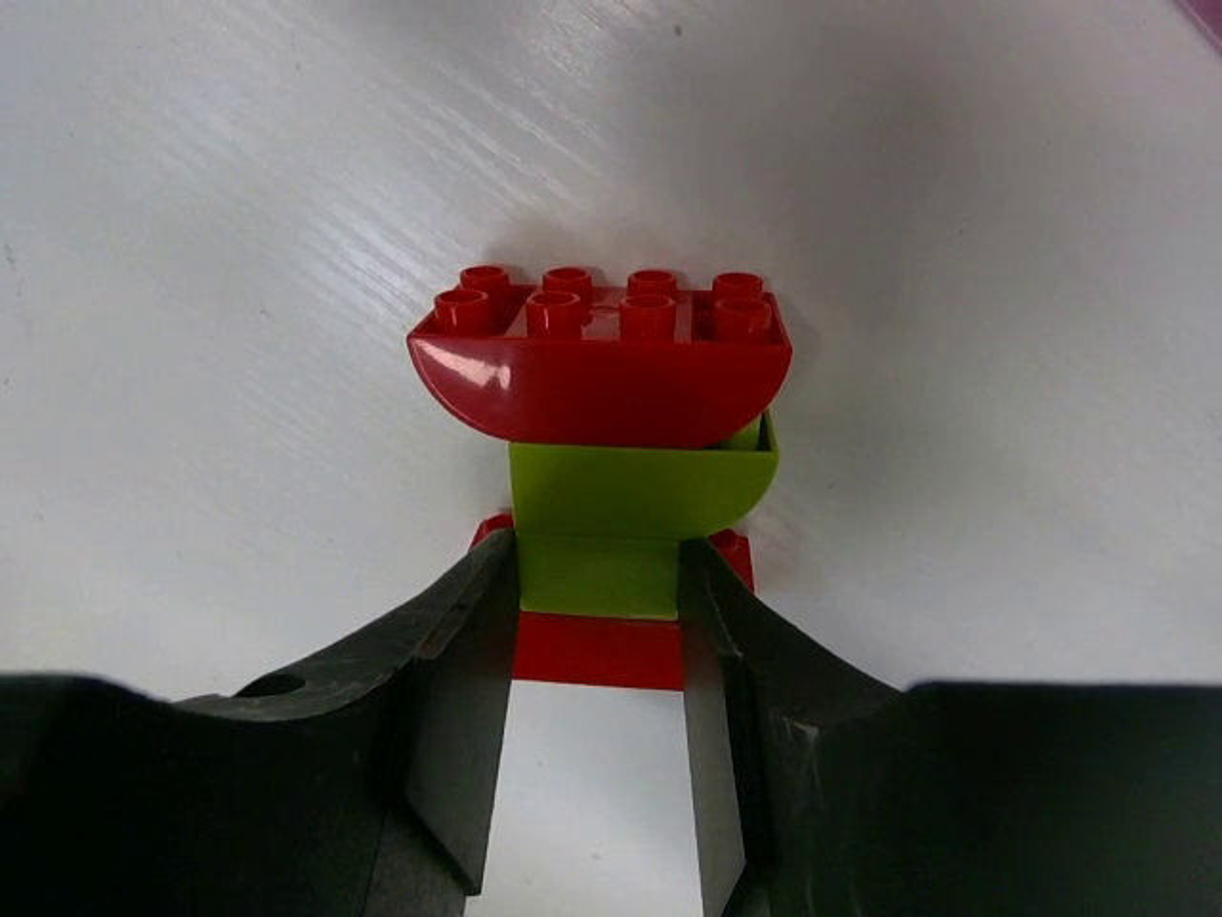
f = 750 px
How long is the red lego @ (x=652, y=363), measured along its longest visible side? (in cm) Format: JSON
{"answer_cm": 6.2}
